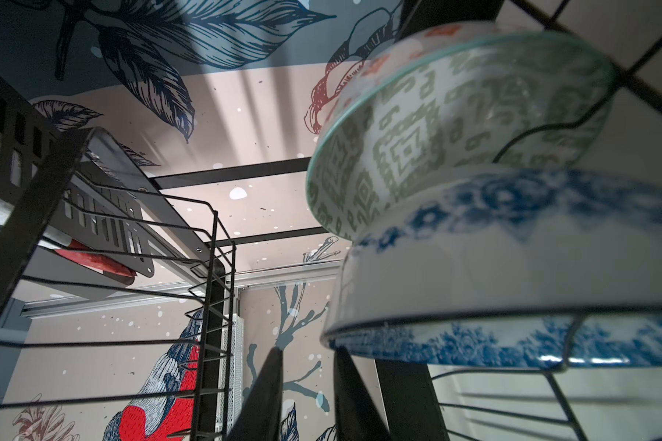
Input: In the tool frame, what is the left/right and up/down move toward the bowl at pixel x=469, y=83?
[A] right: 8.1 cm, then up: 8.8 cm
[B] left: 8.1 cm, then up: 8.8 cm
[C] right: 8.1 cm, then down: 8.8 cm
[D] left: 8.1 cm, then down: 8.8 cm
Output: A
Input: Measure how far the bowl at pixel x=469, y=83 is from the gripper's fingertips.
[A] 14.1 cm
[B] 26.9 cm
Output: A
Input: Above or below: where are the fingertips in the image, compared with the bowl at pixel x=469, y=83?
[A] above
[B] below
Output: B
